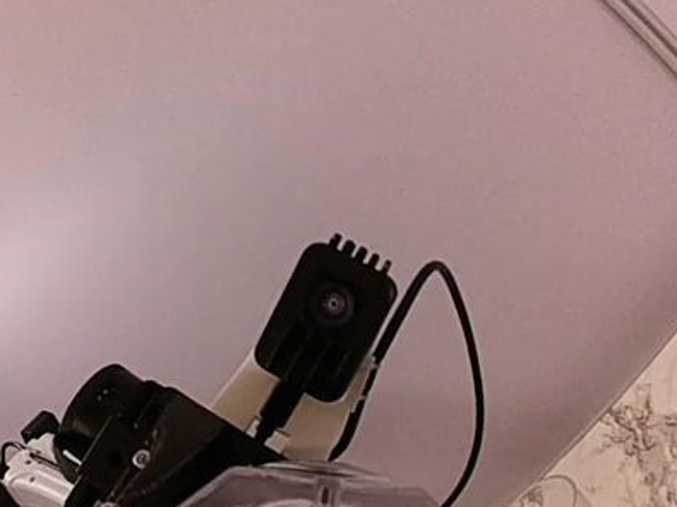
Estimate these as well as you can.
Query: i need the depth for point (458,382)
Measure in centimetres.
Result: approx. 66.0 centimeters
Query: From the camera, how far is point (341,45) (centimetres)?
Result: approx. 64.2 centimeters
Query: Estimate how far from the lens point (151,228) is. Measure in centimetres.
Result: approx. 66.3 centimeters
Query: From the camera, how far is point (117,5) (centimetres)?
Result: approx. 64.7 centimeters
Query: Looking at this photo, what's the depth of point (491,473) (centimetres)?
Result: approx. 66.3 centimeters
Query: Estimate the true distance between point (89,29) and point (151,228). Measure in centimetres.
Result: approx. 26.5 centimeters
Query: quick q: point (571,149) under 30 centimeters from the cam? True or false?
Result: false
